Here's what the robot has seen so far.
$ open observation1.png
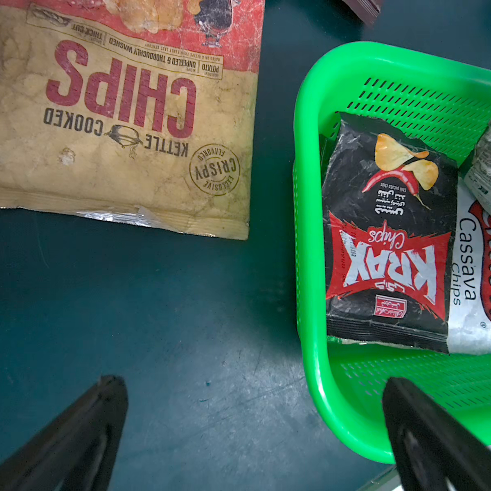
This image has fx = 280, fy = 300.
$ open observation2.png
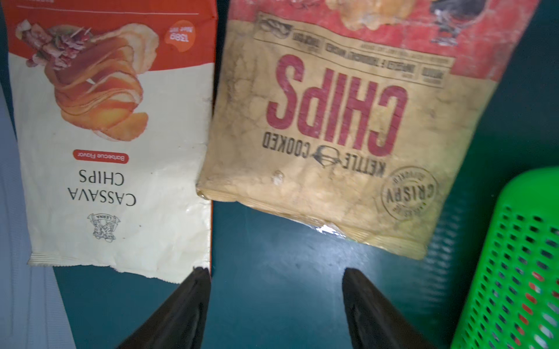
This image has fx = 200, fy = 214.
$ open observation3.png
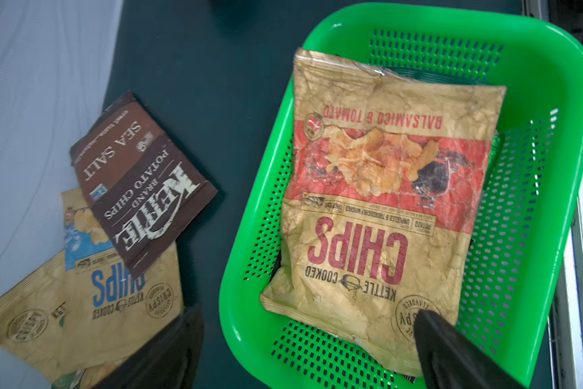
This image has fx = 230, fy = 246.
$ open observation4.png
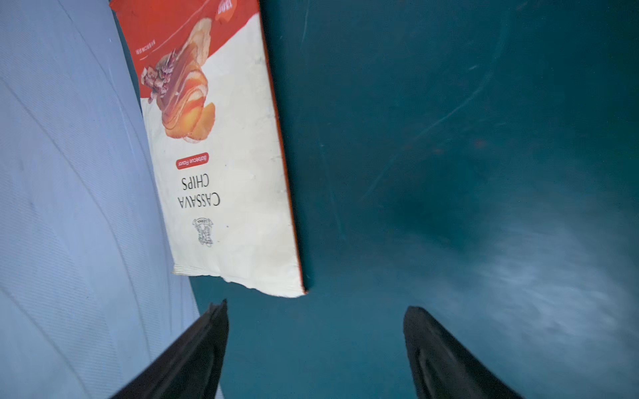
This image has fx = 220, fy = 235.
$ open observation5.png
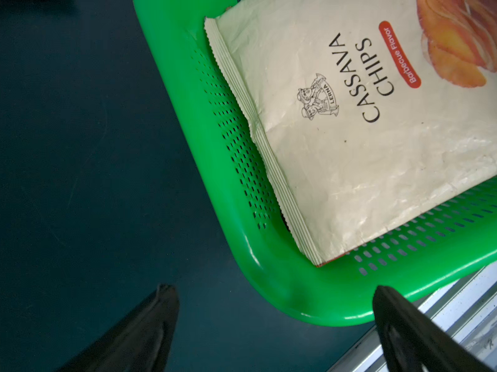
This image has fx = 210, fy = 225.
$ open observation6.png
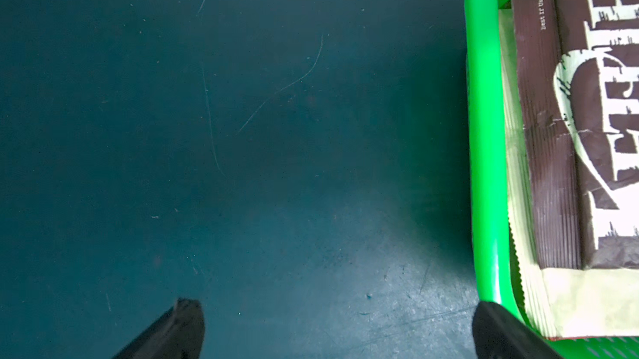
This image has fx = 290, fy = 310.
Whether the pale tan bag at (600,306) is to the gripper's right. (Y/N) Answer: Y
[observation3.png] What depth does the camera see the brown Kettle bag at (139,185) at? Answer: 345mm
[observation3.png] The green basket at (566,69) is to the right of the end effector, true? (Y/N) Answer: Y
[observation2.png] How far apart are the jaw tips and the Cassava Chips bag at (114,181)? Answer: 174mm
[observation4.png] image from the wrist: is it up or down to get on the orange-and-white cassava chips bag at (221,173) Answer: Up
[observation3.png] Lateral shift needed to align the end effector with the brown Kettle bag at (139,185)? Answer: Left by 259mm
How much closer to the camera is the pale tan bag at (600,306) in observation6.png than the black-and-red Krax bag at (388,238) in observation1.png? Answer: 81mm
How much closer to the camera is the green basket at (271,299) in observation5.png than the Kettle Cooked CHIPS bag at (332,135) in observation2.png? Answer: 44mm
